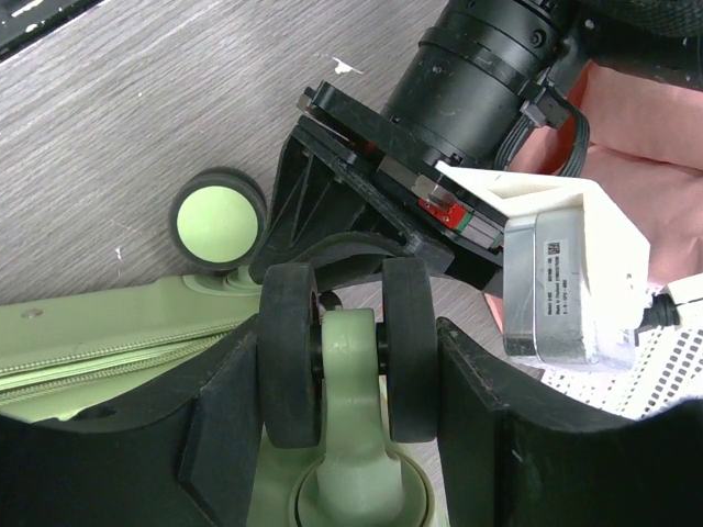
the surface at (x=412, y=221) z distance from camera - 169 millimetres
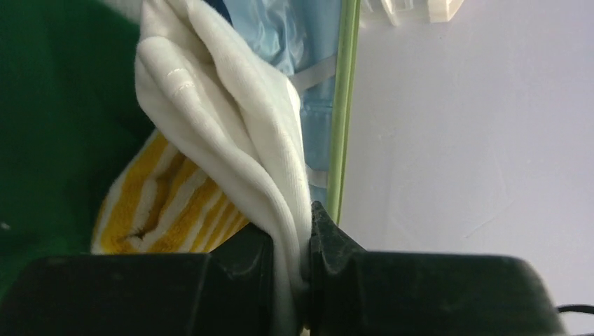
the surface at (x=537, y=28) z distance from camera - 479 millimetres
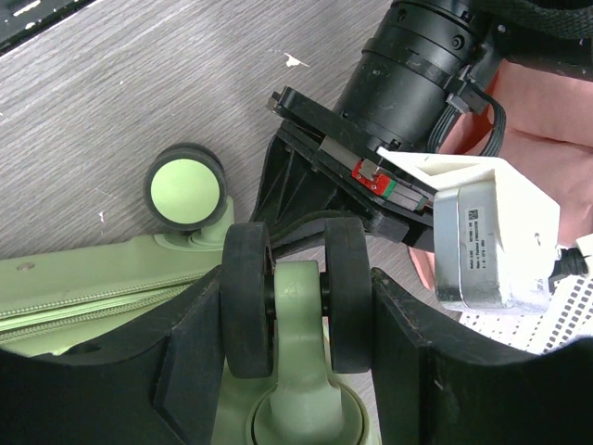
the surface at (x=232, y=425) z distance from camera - 138 millimetres
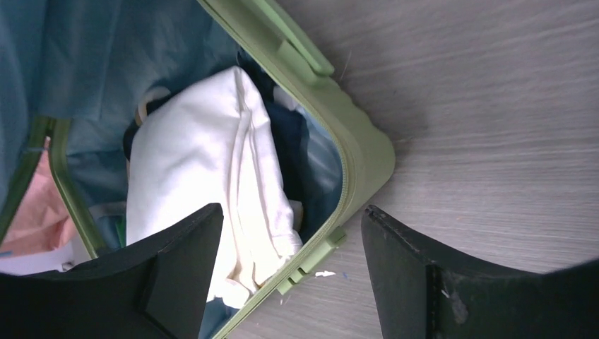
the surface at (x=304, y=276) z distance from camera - 256 millimetres
